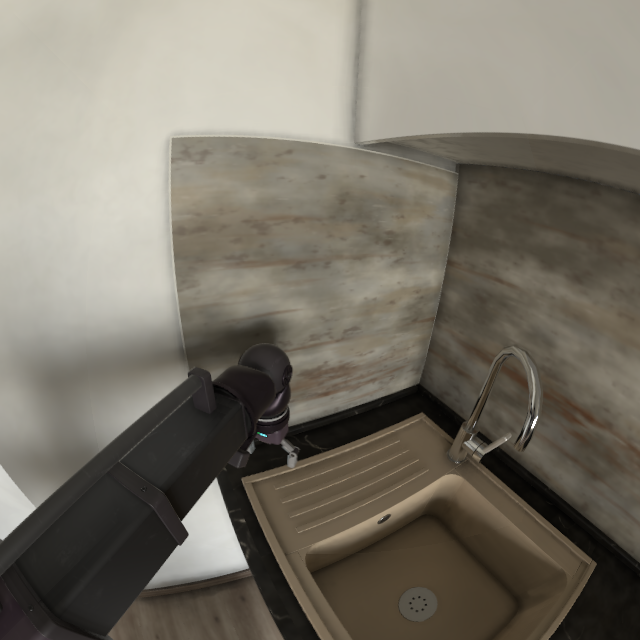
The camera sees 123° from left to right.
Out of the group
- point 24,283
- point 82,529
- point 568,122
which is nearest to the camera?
point 82,529

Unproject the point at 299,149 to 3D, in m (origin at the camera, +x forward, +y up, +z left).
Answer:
(0.414, 0.267, 0.032)

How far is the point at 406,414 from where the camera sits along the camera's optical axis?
0.719m

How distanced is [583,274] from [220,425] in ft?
1.962

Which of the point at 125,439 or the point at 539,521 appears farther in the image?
the point at 539,521

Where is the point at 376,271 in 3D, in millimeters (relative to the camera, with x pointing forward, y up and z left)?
(581, 96, -112)

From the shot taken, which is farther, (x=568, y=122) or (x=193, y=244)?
(x=193, y=244)

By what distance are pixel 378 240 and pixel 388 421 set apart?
431mm

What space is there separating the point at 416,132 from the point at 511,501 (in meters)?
0.686

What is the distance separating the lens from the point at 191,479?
223 millimetres

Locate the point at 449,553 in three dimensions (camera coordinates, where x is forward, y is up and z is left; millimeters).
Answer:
(494, -538, -299)

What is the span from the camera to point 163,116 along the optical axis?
12.19 inches

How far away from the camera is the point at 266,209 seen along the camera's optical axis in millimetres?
433

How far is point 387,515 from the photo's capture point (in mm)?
472

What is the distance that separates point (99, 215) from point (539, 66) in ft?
1.841

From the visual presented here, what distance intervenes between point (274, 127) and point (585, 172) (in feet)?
1.635

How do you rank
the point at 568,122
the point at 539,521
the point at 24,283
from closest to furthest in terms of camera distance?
the point at 568,122 < the point at 24,283 < the point at 539,521

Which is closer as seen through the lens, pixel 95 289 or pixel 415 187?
pixel 95 289

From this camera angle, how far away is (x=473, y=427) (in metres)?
0.522

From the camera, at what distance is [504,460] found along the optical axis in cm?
54.5

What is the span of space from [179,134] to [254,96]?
0.414 ft

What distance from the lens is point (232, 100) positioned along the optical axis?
13.51 inches

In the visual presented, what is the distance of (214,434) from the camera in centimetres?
25.5
